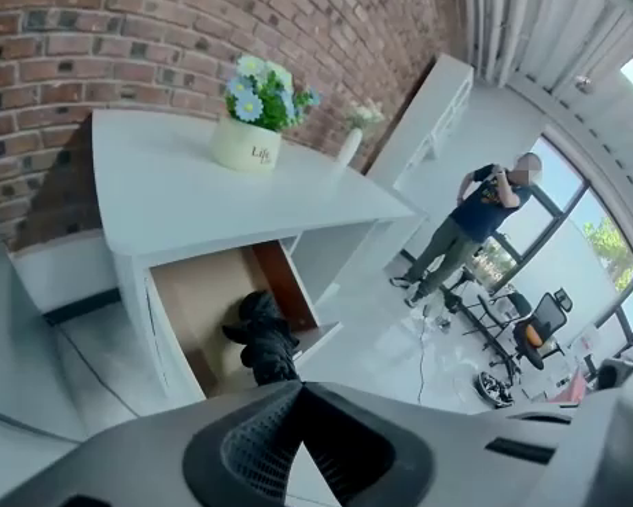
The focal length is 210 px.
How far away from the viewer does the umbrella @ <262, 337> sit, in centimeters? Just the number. 26.4
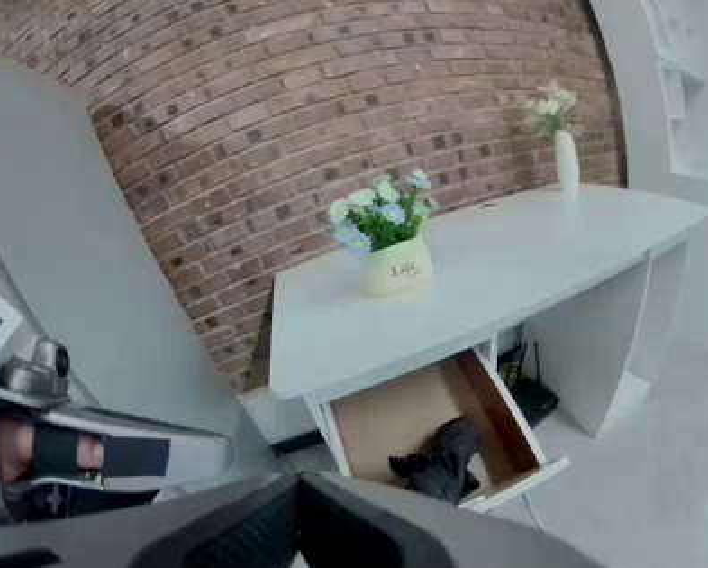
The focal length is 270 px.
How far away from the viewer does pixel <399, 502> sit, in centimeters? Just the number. 6.8
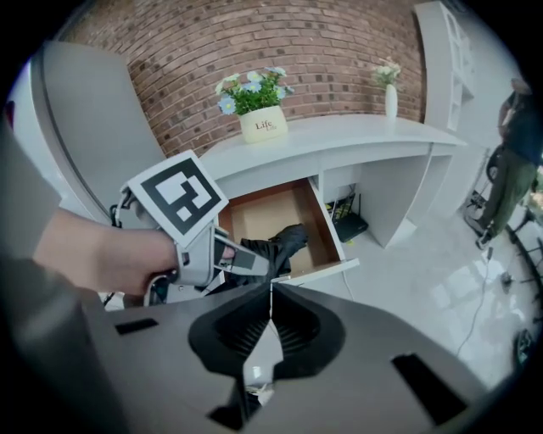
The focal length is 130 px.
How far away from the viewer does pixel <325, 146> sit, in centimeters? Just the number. 19.9
